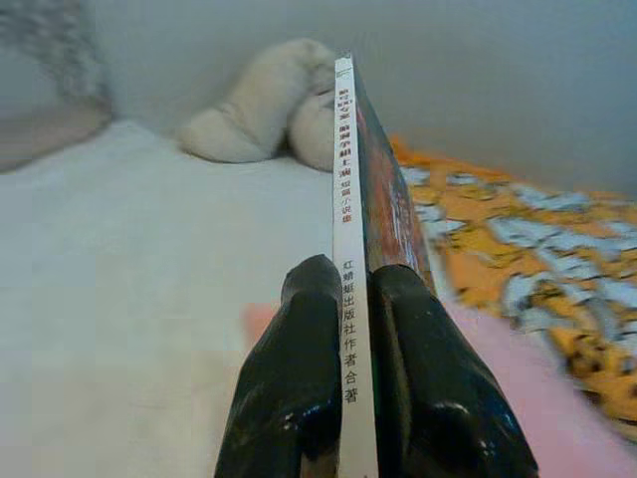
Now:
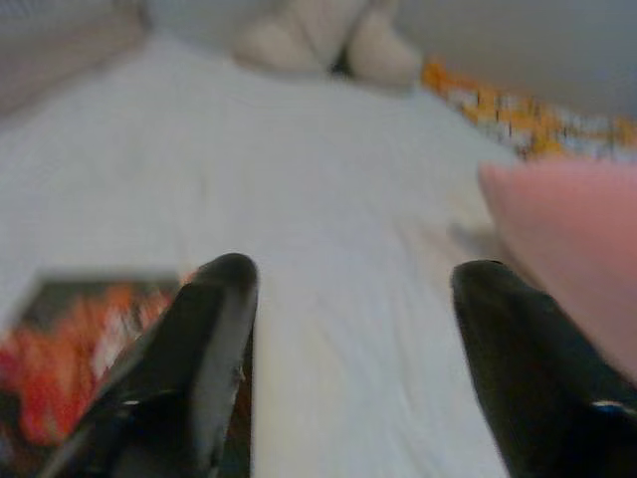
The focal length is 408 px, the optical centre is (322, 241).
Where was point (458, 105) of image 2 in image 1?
hidden
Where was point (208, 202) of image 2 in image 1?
out of view
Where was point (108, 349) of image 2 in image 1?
out of view
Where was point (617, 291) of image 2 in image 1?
out of view
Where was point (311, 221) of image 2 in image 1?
[71, 362]
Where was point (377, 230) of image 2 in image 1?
[149, 372]
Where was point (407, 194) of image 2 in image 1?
[237, 314]
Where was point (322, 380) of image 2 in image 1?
out of view
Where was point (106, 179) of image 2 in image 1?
out of view
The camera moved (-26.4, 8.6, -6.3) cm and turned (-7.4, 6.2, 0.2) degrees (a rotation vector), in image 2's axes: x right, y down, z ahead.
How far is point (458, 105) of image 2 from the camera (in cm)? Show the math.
In image 1: hidden, so can't triangulate
Estimated depth ≈ 102.9 cm
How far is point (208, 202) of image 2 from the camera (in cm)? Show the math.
In image 1: out of view, so can't triangulate
Estimated depth ≈ 42.1 cm
